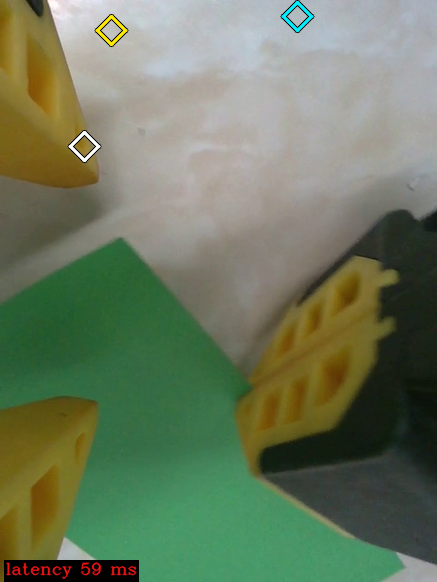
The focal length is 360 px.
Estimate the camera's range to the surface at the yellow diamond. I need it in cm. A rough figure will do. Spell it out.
Nine centimetres

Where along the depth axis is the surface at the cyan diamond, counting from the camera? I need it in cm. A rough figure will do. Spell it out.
Ten centimetres

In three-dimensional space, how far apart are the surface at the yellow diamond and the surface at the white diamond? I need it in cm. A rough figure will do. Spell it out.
Four centimetres

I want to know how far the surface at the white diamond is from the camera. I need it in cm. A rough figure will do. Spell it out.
Eight centimetres

